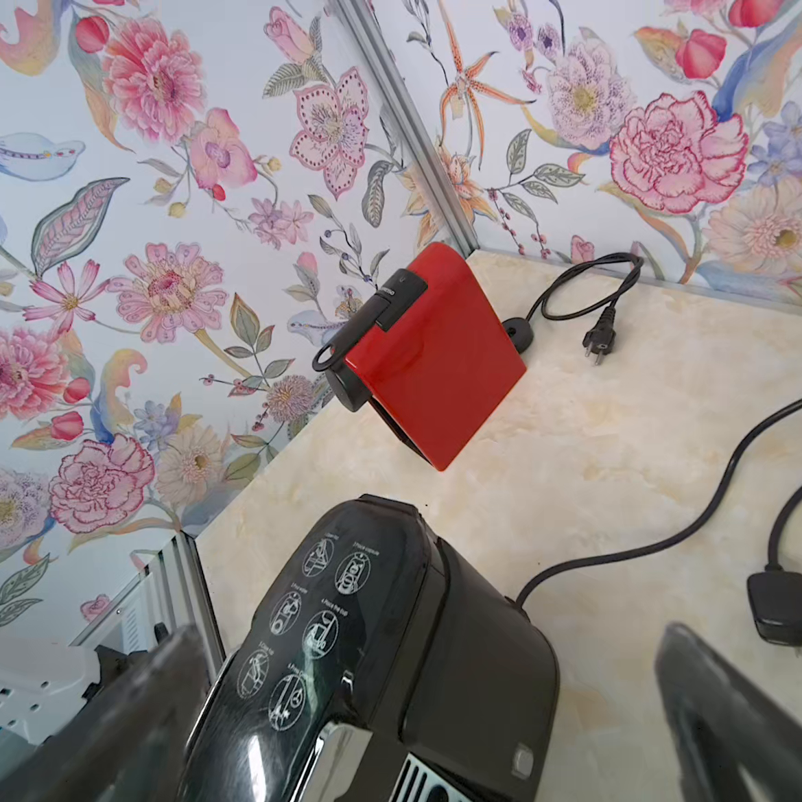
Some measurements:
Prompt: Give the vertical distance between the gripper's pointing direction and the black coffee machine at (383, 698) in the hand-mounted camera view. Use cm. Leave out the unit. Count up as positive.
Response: -14.1

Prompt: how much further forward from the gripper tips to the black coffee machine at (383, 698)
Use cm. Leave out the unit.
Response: 8.0

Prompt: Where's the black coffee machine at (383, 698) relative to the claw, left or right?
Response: left

